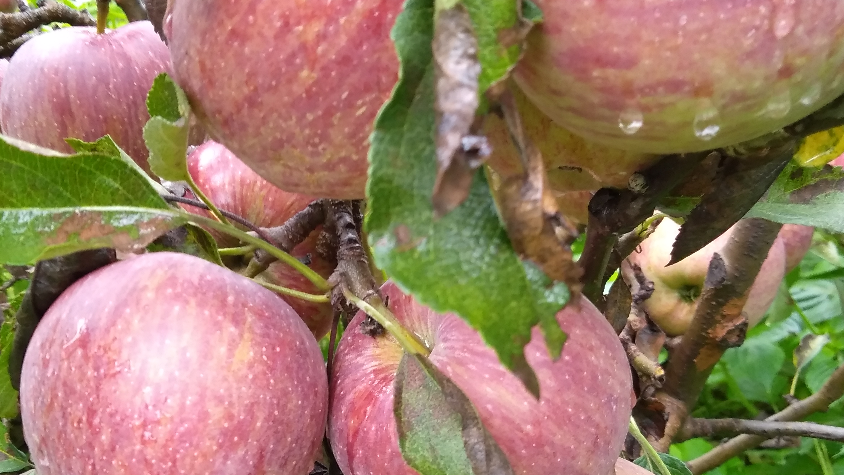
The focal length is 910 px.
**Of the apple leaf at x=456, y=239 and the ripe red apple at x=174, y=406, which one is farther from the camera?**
the ripe red apple

